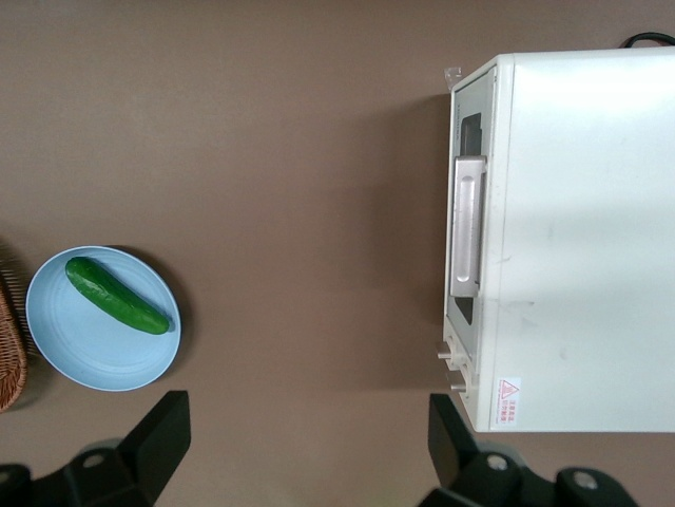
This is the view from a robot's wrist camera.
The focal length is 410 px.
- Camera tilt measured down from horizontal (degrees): 76°
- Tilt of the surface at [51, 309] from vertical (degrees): 70°
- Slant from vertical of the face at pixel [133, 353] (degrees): 88°
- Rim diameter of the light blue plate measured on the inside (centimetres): 21.0 cm
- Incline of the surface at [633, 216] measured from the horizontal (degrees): 1°
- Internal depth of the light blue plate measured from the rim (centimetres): 1.7 cm
